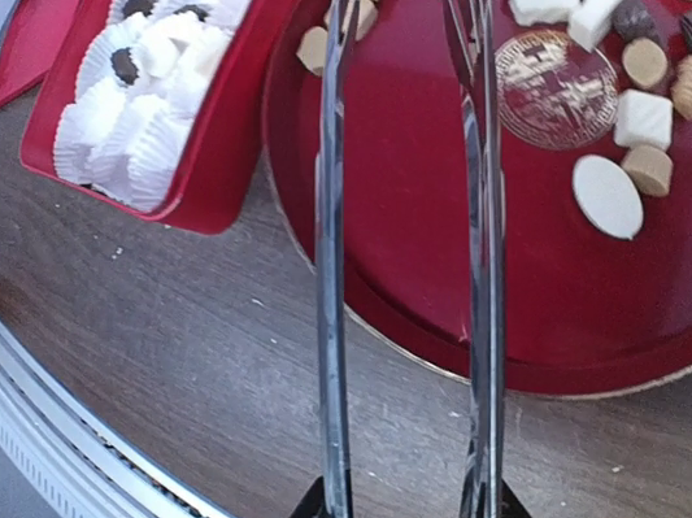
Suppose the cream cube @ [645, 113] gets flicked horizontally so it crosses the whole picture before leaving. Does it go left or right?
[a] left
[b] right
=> a
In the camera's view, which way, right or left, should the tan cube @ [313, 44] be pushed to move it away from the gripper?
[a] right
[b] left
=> b
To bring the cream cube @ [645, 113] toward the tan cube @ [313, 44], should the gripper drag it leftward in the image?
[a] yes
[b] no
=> a
